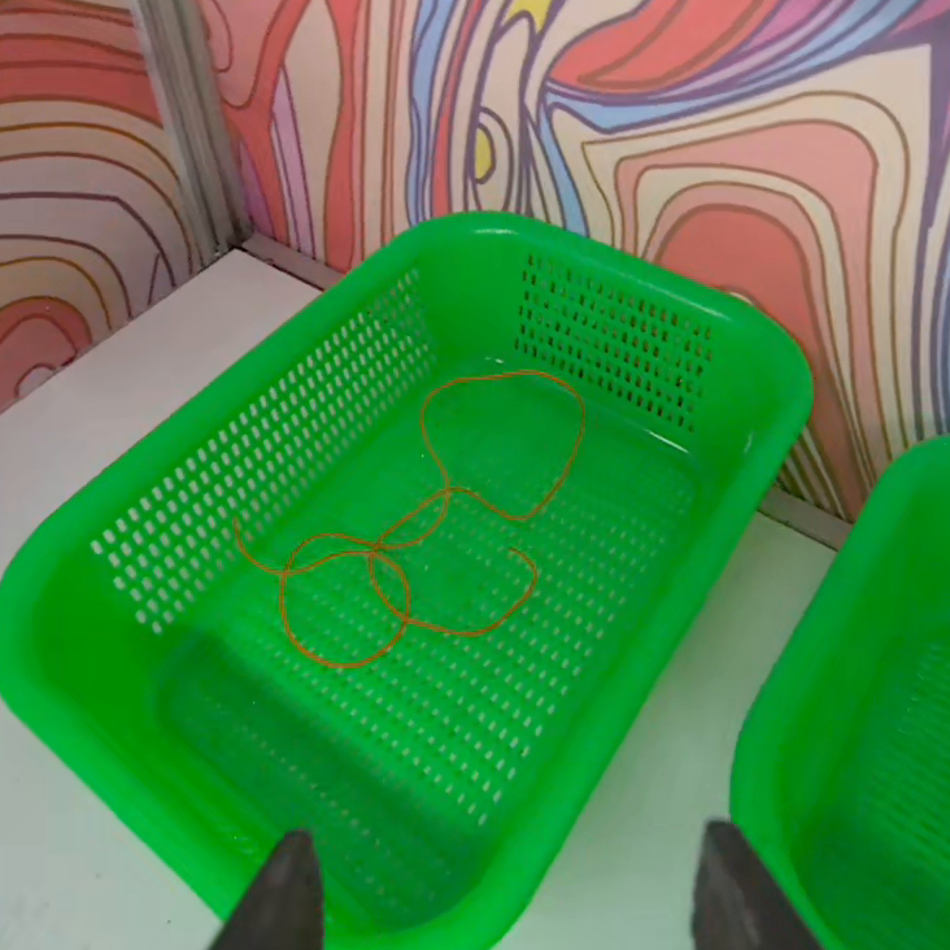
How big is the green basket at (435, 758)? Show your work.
True size ≈ 37.2 cm
Edge pixels: (174, 869), (607, 248)
Apparent size = sqrt((607 - 174)^2 + (869 - 248)^2) = 757 px
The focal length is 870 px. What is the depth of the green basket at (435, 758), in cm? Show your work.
Distance = focal length * true size / apparent size = 870 * 37.2 / 757 = 42.8 cm
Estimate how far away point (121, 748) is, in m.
0.334
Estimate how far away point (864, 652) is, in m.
0.400
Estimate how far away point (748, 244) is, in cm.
48.2
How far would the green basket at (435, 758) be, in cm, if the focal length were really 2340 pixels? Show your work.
Distance = focal length * true size / apparent size = 2340 * 37.2 / 757 = 115.0 cm
